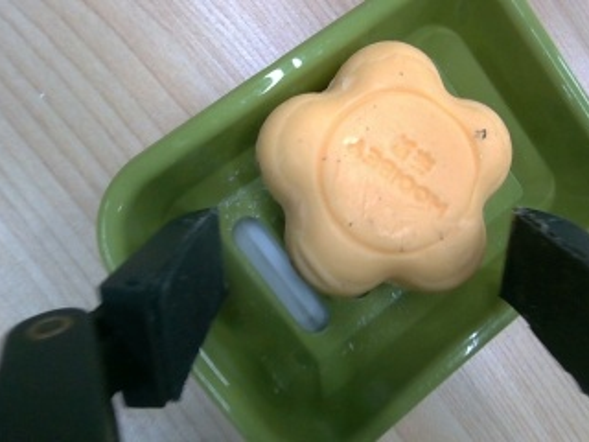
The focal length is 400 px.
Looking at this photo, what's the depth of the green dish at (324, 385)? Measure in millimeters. Approx. 122 mm.
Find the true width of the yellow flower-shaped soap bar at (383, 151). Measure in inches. Approx. 1.9 in.
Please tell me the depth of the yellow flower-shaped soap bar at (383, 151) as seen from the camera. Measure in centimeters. Approx. 7.6 cm.
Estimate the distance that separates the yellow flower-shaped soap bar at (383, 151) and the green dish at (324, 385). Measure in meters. Approx. 0.079 m.
